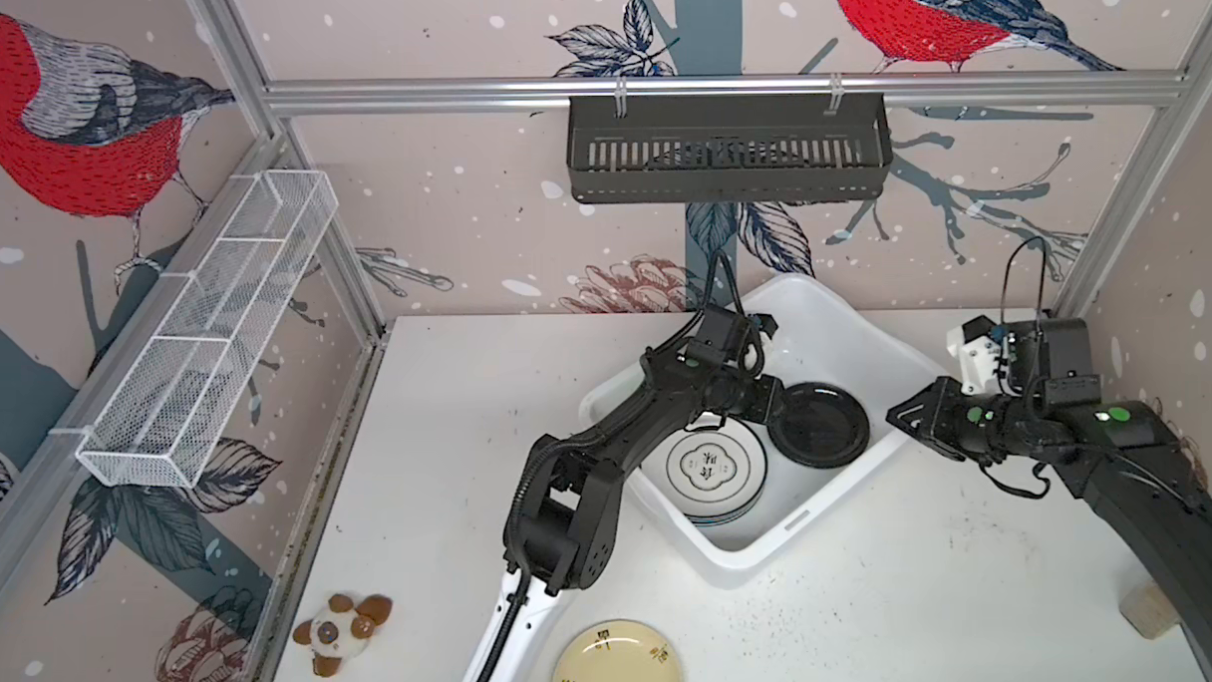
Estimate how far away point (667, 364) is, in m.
0.84
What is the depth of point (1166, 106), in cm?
95.5
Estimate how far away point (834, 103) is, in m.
0.93
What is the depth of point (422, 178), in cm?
107.3
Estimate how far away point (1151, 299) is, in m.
1.02
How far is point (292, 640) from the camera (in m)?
0.88
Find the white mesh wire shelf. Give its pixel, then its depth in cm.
(211, 311), 81.7 cm
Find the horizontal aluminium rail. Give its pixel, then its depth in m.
(718, 93), 0.923 m
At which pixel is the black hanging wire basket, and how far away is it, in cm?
(624, 150), 95.6 cm
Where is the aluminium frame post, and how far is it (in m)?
(286, 160), 0.983 m
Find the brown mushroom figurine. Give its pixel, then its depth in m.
(336, 629), 0.863 m
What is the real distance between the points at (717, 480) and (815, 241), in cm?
43.4
